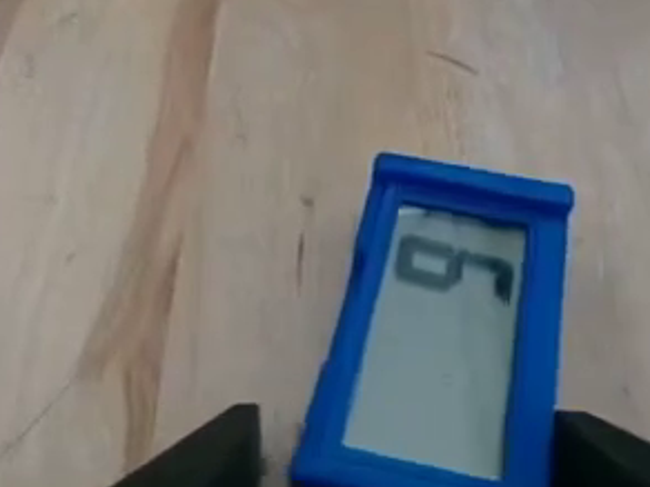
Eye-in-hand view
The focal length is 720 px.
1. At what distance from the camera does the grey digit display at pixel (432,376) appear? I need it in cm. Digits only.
9.5
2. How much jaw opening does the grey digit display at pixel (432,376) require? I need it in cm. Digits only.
1.9
